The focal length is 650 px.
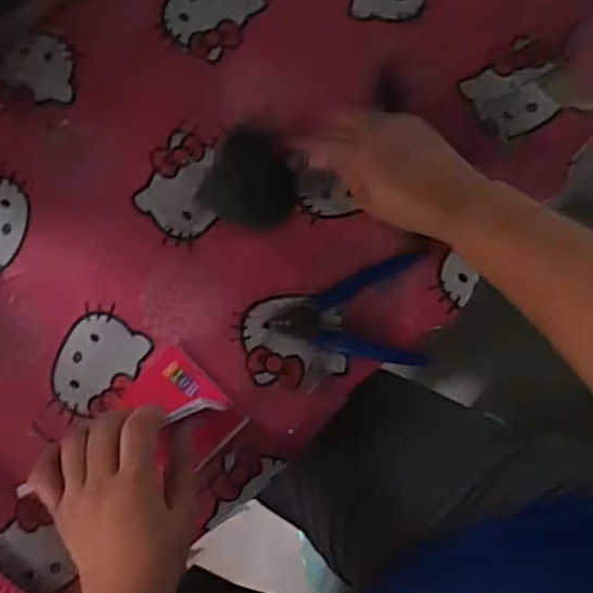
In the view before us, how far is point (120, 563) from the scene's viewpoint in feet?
1.271

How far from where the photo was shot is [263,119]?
20.65 inches

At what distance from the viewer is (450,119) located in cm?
52.0

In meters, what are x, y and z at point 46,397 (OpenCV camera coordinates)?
(-0.195, 0.080, 0.509)

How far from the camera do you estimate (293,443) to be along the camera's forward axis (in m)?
0.487

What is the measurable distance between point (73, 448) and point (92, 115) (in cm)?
28.6

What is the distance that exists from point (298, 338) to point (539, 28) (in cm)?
31.1

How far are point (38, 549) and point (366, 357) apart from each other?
29.2 centimetres

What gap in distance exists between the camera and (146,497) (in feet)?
1.277

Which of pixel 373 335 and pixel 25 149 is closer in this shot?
pixel 373 335

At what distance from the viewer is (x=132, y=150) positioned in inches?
21.27

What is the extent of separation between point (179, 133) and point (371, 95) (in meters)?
0.158

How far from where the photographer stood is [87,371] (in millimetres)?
511

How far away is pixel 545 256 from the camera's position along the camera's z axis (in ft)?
1.352

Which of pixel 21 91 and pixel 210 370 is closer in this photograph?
pixel 210 370

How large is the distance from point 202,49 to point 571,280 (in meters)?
0.349

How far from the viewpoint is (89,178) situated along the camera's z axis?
0.540 m

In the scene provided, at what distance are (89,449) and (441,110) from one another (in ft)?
1.197

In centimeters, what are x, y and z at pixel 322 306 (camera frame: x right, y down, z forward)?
(2.1, 0.8, 50.6)

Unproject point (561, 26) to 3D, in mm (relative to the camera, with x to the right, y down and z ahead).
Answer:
(211, -214, 522)

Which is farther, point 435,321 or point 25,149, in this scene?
point 25,149
